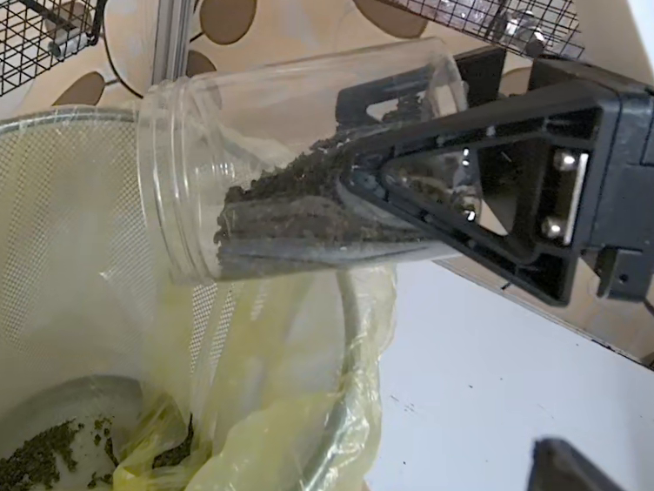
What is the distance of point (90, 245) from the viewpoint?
16.19 inches

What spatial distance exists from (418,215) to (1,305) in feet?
1.028

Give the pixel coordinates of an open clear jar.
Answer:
(268, 153)

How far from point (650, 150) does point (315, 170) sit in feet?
0.363

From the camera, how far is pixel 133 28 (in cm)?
67.8

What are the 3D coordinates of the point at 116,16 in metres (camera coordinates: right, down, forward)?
(-0.250, -0.253, 0.631)

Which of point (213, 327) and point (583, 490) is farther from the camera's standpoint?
point (213, 327)

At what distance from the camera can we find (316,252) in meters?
0.235

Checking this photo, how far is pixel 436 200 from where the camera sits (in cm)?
22.0

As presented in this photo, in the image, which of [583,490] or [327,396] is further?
[327,396]

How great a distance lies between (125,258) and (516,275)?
0.304m

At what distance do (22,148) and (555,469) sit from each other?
1.112 ft

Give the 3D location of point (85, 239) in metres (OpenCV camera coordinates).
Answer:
(-0.176, -0.004, 0.407)

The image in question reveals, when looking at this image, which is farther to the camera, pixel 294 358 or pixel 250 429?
pixel 294 358

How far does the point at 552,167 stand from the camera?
0.209 m

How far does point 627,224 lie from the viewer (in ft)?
0.702

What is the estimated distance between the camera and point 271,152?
224 millimetres

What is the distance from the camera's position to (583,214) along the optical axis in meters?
0.206
